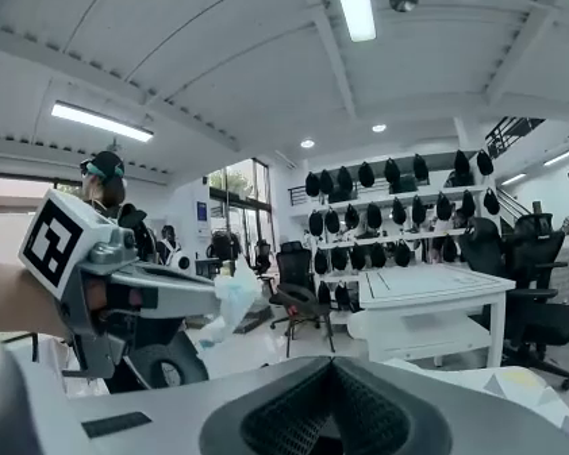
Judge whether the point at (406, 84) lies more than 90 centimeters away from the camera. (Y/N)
Y
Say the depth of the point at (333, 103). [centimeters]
I'd estimate 261.5 centimeters.
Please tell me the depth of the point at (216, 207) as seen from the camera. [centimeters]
About 575.2 centimeters.
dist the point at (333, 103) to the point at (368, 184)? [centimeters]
Around 144.8 centimeters, point to point.
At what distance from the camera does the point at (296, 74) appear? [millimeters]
The depth is 2127 millimeters.
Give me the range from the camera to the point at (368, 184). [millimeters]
Somewhere near 1964 millimeters.
